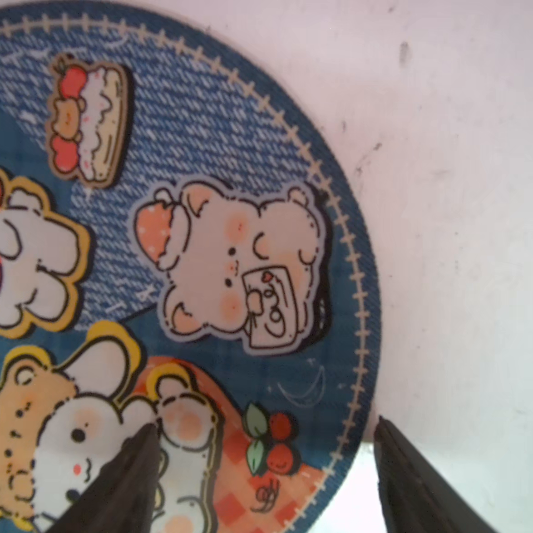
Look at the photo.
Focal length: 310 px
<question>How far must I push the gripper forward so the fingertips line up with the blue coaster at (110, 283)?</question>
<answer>About 0.8 inches along the axis.</answer>
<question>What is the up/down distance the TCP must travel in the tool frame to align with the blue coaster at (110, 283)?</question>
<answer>Approximately 1.6 inches up.</answer>
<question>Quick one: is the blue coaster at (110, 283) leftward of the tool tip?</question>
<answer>yes</answer>
